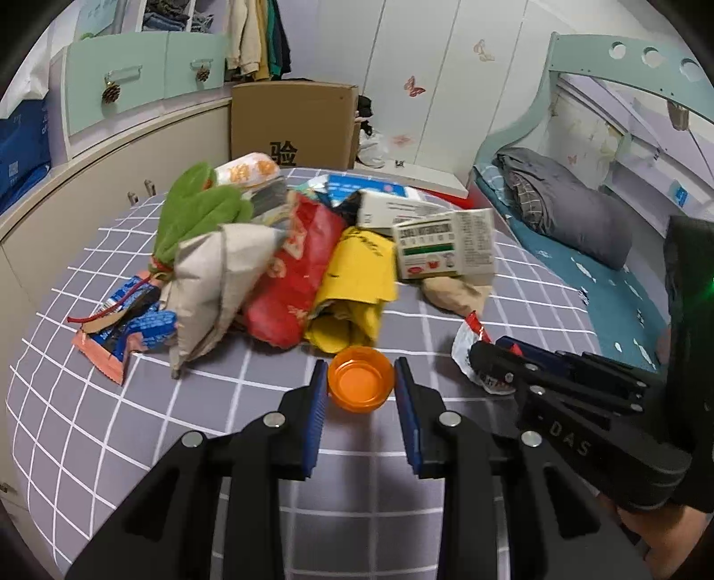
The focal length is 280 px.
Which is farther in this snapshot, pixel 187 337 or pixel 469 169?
pixel 469 169

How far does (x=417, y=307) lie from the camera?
0.203m

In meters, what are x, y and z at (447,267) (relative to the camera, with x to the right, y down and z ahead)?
(0.066, -0.023, 0.198)

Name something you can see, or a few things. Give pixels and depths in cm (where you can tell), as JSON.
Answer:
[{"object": "green-and-white carton", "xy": [446, 250], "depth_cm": 19.3}, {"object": "red bag", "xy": [299, 277], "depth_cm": 18.1}, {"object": "beige paper bag", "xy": [214, 286], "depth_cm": 11.1}, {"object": "cardboard box", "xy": [295, 125], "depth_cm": 79.4}, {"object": "yellow bag", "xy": [357, 277], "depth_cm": 15.4}, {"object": "grey checked tablecloth", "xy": [134, 424]}]

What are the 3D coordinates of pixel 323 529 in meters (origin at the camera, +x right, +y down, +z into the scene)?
(-0.017, 0.107, 0.092)

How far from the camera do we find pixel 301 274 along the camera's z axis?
183mm

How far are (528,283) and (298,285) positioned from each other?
9.15 inches

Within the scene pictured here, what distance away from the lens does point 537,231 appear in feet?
3.519

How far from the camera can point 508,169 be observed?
1.243 m

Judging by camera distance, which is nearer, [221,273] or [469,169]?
[221,273]

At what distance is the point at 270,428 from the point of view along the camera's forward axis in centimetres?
7.4

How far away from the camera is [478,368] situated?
0.493 ft

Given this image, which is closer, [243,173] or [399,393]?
[399,393]

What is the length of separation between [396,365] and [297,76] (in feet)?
5.495

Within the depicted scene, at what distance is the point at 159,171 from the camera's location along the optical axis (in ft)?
1.707

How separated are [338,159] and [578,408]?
100.5 cm

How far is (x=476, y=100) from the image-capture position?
119.2cm

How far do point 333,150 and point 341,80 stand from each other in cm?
75.5
